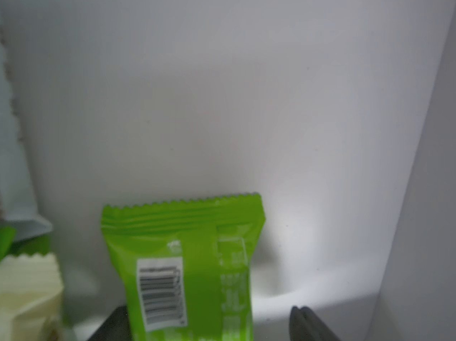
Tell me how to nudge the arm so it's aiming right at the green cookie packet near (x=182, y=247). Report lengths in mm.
left by 7, then up by 36
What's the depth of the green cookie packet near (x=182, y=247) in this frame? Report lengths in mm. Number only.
74
